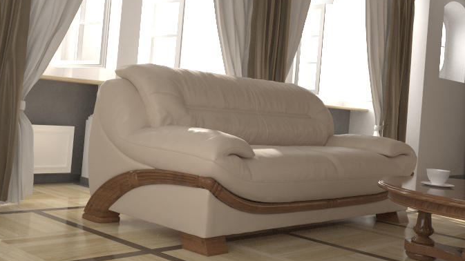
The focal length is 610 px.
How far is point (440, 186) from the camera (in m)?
2.904
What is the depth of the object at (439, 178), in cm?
291.5
